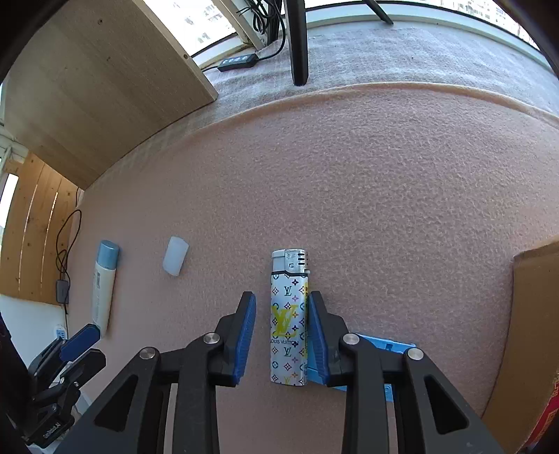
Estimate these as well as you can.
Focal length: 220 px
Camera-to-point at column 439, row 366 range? 86 millimetres.
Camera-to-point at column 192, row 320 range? 160 millimetres.
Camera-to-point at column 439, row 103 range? 110 millimetres.
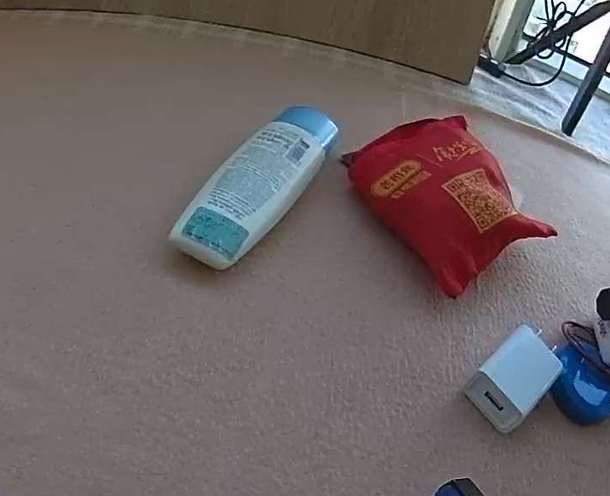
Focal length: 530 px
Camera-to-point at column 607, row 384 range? 264 millimetres.
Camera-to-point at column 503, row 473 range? 229 millimetres.
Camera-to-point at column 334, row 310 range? 274 millimetres.
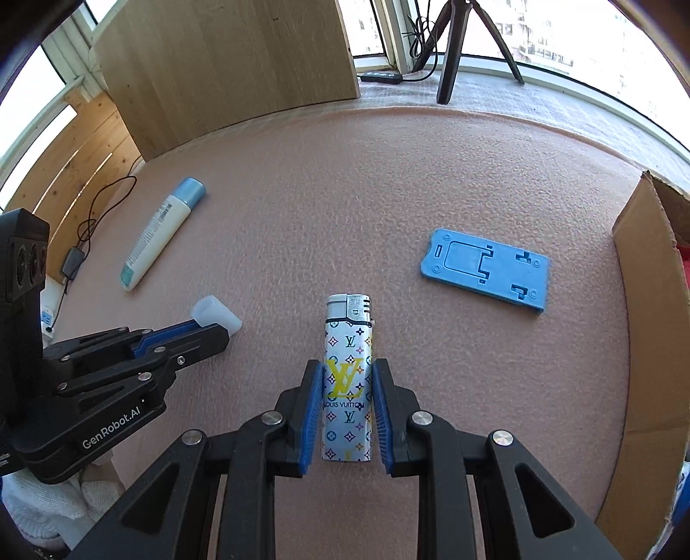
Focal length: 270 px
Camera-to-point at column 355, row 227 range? 179 millimetres.
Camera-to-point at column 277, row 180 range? 229 millimetres.
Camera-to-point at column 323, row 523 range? 105 millimetres.
